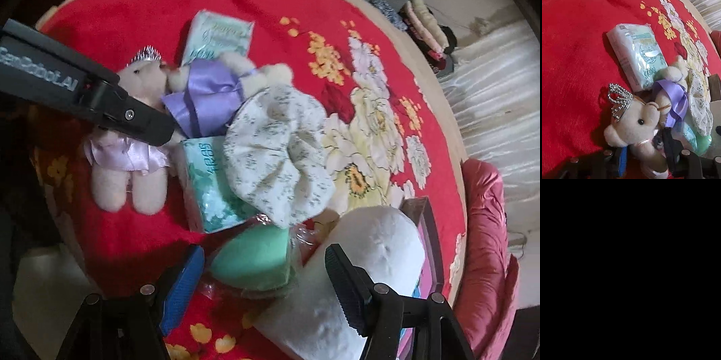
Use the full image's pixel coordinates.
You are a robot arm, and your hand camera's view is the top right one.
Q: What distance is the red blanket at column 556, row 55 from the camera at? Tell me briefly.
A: Estimated at 79 mm.
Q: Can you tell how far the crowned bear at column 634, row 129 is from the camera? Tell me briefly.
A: Depth: 80 mm.
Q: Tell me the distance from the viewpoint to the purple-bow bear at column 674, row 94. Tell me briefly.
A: About 107 mm.
